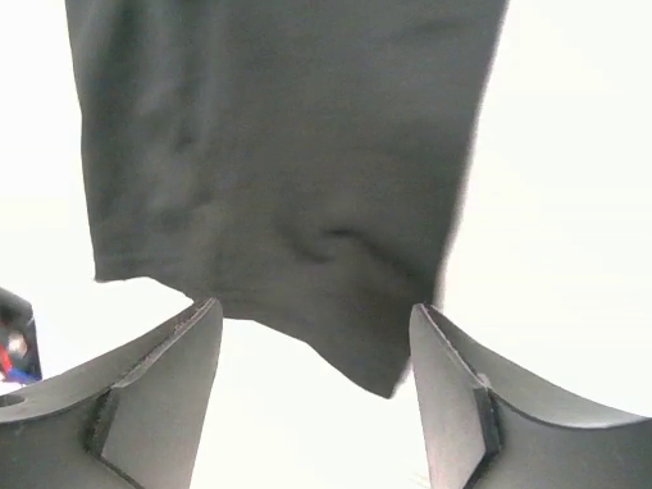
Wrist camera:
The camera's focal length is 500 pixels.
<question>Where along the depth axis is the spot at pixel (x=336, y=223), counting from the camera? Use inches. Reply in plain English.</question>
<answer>Seen from the camera, the spot at pixel (x=336, y=223) lies at a depth of 9.6 inches.</answer>
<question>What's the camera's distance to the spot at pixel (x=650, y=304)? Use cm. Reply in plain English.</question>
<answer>The spot at pixel (x=650, y=304) appears at a camera distance of 19.1 centimeters.</answer>
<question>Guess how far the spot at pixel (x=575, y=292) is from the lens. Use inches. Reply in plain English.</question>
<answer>The distance from the camera to the spot at pixel (x=575, y=292) is 8.0 inches.</answer>
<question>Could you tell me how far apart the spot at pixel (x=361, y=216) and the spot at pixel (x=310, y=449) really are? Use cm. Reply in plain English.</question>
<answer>The vector from the spot at pixel (x=361, y=216) to the spot at pixel (x=310, y=449) has a length of 15.9 centimeters.</answer>
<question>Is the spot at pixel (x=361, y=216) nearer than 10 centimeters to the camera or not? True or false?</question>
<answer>False</answer>
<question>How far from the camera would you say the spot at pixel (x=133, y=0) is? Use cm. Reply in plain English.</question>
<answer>The camera sees the spot at pixel (x=133, y=0) at a depth of 25.4 centimeters.</answer>
